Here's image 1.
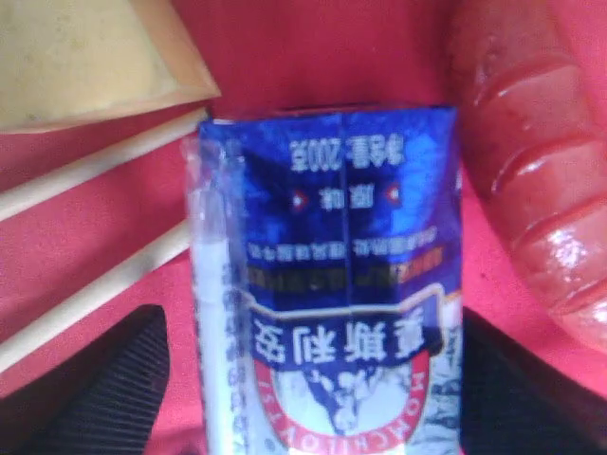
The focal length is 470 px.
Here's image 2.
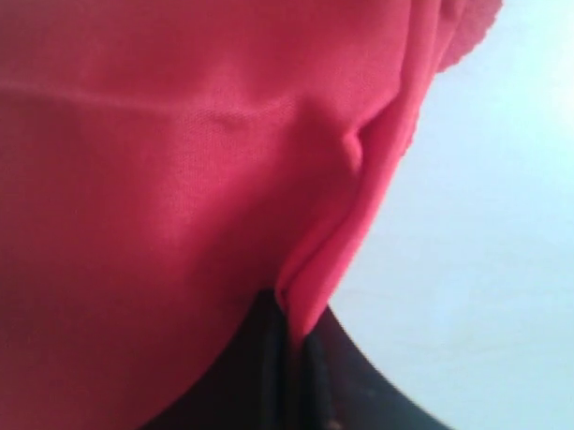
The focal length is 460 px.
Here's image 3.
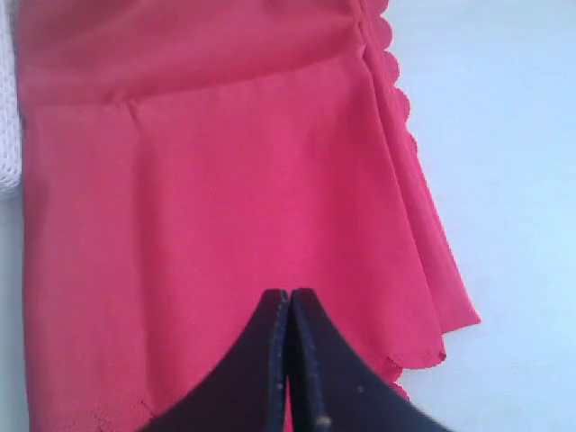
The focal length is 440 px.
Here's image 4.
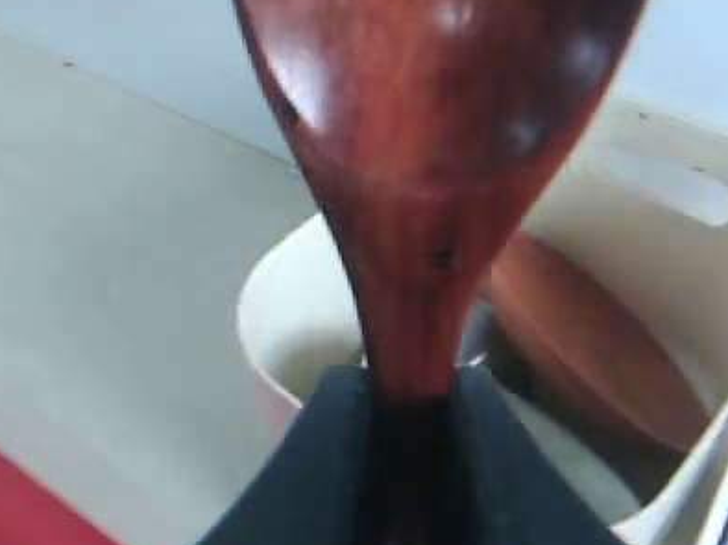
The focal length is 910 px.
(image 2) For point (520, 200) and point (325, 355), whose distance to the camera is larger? Point (520, 200).
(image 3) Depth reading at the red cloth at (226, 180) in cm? Roughly 34.8 centimeters.
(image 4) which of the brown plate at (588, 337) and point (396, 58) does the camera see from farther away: The brown plate at (588, 337).
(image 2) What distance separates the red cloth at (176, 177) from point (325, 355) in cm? Roughly 5.5 centimeters.
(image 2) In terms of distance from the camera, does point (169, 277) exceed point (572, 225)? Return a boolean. False
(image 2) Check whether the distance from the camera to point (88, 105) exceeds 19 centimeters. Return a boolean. False
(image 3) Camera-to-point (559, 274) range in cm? Roughly 33.7 centimeters.
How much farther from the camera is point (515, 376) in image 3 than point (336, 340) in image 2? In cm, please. 23.0 centimeters.
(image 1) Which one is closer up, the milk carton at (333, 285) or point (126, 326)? The milk carton at (333, 285).
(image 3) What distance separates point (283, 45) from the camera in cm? Roughly 36.3 centimeters.
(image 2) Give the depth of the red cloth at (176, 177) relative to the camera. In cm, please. Roughly 11.2 centimeters.
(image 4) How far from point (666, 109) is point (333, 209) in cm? Roughly 38.6 centimeters.
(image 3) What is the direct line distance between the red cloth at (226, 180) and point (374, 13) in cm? Roughly 18.6 centimeters.
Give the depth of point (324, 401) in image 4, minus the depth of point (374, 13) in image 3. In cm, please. -26.6 centimeters.
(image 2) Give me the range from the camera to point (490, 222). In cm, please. Roughly 14.3 centimeters.
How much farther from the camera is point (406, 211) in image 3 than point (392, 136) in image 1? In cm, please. 24.5 centimeters.
